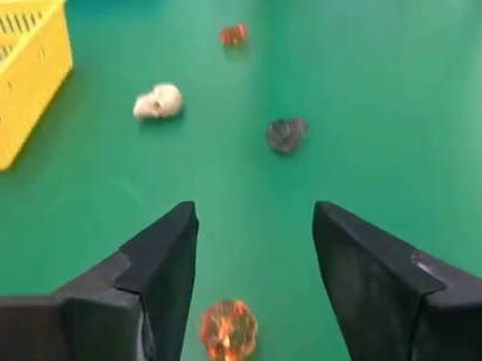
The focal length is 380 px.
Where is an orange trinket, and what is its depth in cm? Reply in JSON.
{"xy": [226, 327], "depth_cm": 16.4}
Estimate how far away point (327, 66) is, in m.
0.301
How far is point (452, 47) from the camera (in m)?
0.302
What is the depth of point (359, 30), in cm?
33.3
